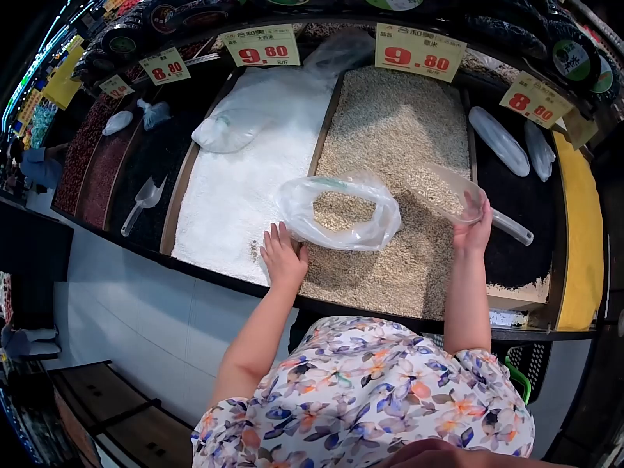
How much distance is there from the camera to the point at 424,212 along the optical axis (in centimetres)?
52.8

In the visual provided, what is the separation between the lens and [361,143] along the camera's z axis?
1.755ft

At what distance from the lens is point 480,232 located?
1.164 feet

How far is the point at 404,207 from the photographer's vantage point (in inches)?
20.84

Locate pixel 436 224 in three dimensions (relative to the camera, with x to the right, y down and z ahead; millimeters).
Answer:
(303, -25, 528)

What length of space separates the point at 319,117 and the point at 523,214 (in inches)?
25.23

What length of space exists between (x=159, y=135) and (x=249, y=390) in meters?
0.874

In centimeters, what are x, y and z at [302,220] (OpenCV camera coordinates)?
(-1.8, -2.5, 43.7)

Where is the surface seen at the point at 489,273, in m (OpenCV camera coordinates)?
(0.472, 0.102, 0.504)

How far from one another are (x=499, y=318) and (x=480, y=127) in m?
0.586

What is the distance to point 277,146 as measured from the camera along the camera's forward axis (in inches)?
24.90

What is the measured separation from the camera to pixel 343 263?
0.561 m

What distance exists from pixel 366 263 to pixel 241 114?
21.75 inches

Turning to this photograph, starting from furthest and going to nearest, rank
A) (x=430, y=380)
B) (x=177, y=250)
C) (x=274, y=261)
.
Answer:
(x=177, y=250), (x=274, y=261), (x=430, y=380)

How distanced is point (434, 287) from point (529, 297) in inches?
14.11

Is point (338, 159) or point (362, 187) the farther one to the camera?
point (338, 159)

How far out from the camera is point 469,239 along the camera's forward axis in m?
0.369

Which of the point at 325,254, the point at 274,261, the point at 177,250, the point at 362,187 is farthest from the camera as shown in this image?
the point at 177,250

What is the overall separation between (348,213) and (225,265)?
34.7cm

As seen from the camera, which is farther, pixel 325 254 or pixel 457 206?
pixel 325 254

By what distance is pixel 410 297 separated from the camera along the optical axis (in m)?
0.518

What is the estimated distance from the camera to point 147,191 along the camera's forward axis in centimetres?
70.6
